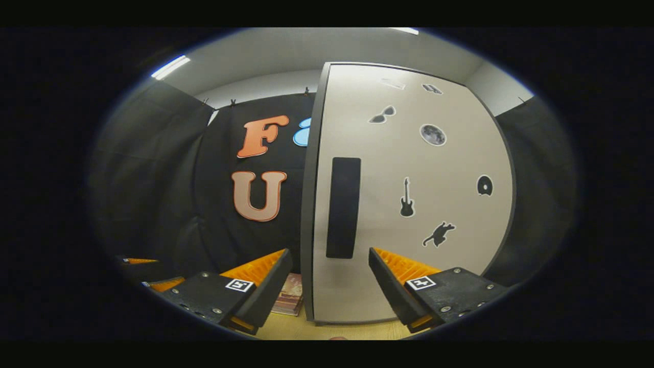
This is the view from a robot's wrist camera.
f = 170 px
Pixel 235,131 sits 0.575 metres from the camera.
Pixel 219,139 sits 0.559 metres from the camera.
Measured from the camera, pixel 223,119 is 0.563 metres away.
